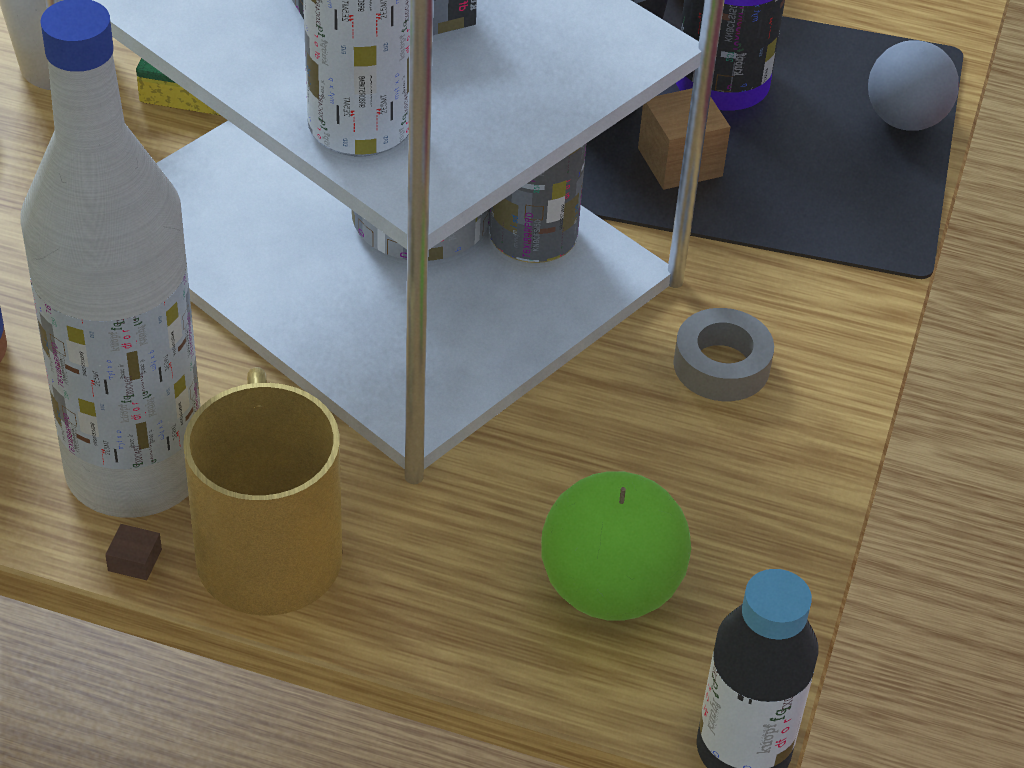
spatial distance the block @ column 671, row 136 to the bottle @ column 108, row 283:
0.42 m
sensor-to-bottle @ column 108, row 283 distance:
1.00 m
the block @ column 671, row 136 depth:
1.29 m
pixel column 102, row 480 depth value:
1.11 m
